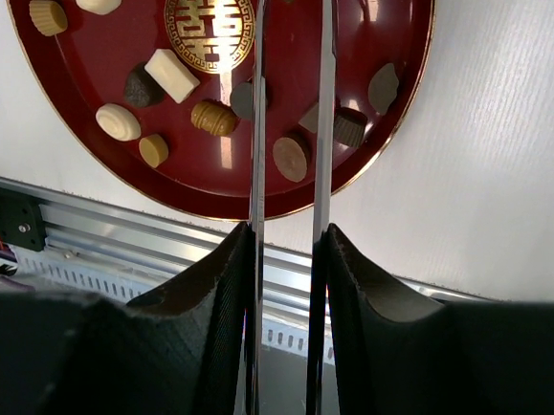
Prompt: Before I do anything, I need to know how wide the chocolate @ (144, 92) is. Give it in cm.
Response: 2.8 cm.

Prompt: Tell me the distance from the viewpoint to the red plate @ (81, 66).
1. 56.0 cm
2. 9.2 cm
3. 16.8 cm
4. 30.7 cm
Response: 4

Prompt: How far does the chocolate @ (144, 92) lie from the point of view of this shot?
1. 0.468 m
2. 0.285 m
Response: 2

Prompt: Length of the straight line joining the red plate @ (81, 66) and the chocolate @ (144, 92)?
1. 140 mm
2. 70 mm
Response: 2

